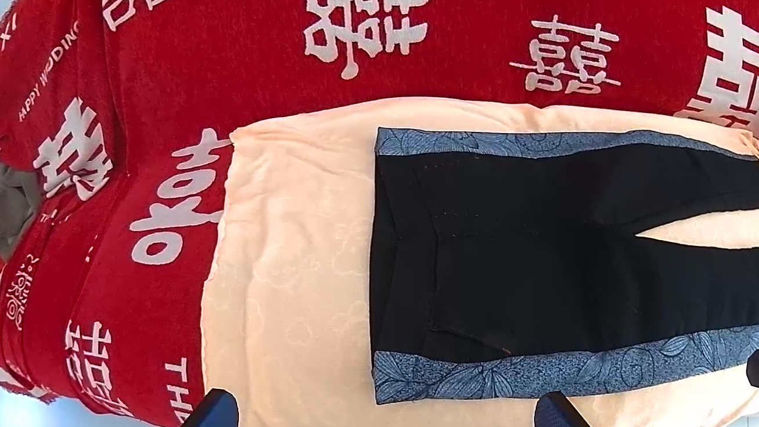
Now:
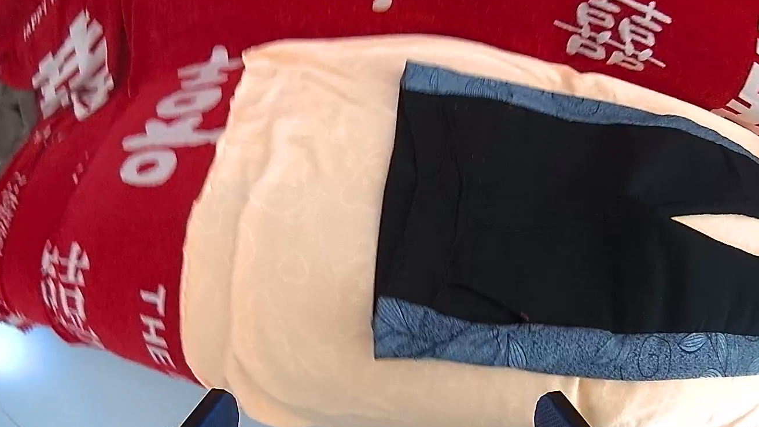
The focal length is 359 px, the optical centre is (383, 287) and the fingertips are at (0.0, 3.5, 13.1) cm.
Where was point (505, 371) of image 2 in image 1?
[495, 401]
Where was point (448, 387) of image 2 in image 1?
[445, 421]
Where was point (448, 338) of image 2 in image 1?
[439, 379]
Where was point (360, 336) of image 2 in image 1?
[363, 386]
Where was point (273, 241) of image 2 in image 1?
[278, 311]
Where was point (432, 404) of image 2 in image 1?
out of view
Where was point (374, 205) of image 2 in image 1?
[362, 270]
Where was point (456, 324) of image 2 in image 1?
[444, 367]
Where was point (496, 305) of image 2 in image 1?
[478, 344]
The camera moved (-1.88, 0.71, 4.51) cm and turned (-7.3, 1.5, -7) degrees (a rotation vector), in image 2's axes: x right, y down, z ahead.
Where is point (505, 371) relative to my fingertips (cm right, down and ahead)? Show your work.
Match in image 1: (495, 401)
Lens distortion: small
With the camera's turn undone = (495, 401) rotated by (7.3, -1.5, 7) degrees = (470, 363)
Parallax in x = 470 - 505 = -35 px
Pixels from centre = 470 - 383 = 87 px
Depth = (focal length * move right - pixels from centre * move ahead) / parallax = (359 * (-1.88) - 87 * 4.51) / (-35) = (-674.92 - 392.37) / (-35) = -1067.29 / (-35) = 30.5 cm
Right of the camera ~ 11.1 cm
Down from the camera ~ 7.6 cm
From the fingertips = (right, down, depth) - fingertips = (11.1, 7.6, 30.5) - (0.0, 3.5, 13.1) = (11.1, 4.1, 17.4) cm
Between the fingers? no
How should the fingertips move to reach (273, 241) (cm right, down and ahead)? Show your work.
Match in image 1: (278, 311)
Lens distortion: too large to triangulate
Depth ~ 33.8 cm
Right of the camera ~ -10.8 cm
Down from the camera ~ -4.5 cm
From the fingertips = (right, down, depth) - fingertips = (-10.8, -4.5, 33.8) - (0.0, 3.5, 13.1) = (-10.8, -8.0, 20.7) cm
Between the fingers? no
